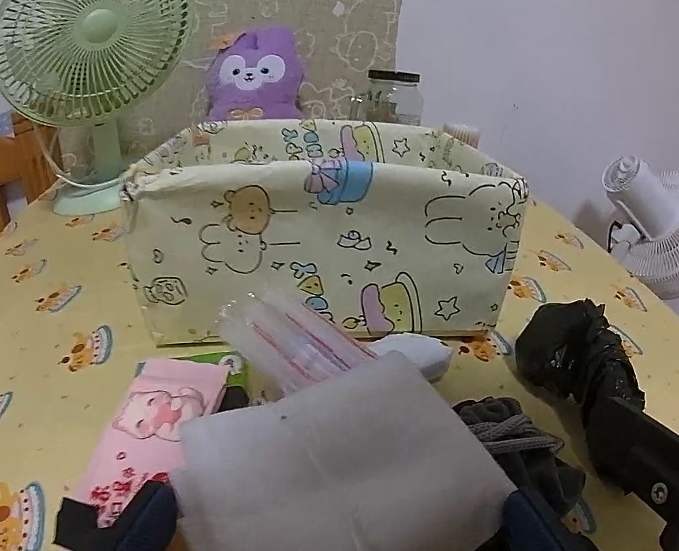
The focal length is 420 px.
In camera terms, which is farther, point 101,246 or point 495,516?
point 101,246

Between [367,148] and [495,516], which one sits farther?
[367,148]

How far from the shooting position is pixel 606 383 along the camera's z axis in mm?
156

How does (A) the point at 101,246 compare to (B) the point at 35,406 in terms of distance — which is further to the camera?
(A) the point at 101,246

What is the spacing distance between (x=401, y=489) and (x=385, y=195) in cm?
12.6

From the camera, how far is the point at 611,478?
150 millimetres

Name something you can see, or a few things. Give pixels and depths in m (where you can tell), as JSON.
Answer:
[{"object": "green fan", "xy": [90, 45]}, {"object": "cartoon-print fabric box", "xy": [326, 246], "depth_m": 0.195}, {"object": "pink packet", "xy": [151, 430], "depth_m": 0.128}, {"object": "white fabric pouch", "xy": [333, 490], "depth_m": 0.096}, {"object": "purple plush", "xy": [255, 75], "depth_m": 0.525}, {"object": "grey drawstring bag", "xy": [515, 437], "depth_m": 0.128}]

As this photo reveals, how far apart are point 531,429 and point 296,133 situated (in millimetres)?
260

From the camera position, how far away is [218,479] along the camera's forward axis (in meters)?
0.097

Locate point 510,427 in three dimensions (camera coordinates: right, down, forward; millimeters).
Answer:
(61, 51, 130)

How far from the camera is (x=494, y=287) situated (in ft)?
0.704

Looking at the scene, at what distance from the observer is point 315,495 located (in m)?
0.094

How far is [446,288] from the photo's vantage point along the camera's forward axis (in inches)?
8.34

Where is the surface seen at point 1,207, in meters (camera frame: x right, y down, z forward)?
(-0.612, -0.168, 0.577)

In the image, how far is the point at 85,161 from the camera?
606mm

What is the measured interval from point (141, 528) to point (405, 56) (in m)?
0.709

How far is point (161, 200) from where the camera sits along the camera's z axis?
169mm

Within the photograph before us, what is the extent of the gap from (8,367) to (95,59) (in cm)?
29.5
